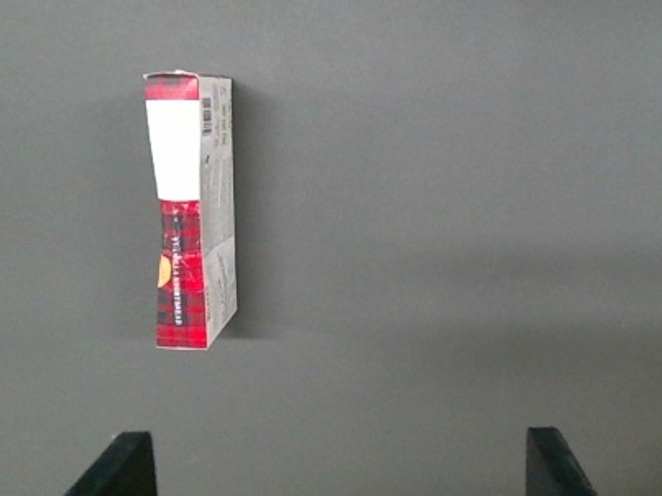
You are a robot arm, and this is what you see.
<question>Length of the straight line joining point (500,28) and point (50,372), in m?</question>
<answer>~0.499 metres</answer>
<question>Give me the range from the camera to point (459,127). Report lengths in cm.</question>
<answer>~52.5 centimetres</answer>
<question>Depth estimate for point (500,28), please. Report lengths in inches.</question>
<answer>~19.8 inches</answer>
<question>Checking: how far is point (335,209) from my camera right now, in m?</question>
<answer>~0.550 metres</answer>
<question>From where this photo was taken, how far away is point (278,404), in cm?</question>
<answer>~59.8 centimetres</answer>
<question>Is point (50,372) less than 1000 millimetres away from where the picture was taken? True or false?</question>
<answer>true</answer>
